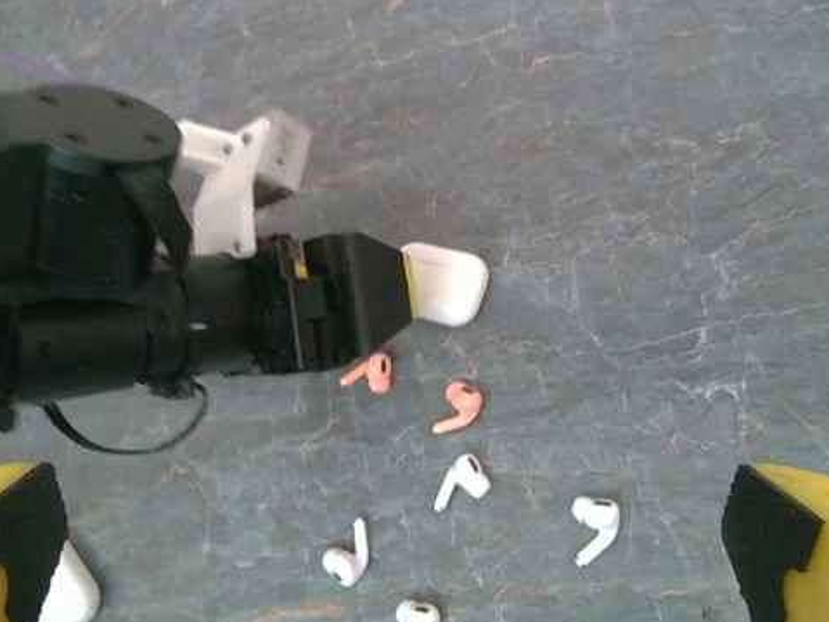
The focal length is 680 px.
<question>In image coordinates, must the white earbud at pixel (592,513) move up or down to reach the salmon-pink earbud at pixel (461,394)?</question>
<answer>up</answer>
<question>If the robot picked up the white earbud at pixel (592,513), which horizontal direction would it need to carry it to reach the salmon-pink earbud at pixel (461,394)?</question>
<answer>left</answer>
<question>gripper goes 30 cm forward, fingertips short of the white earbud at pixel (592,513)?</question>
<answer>nope</answer>
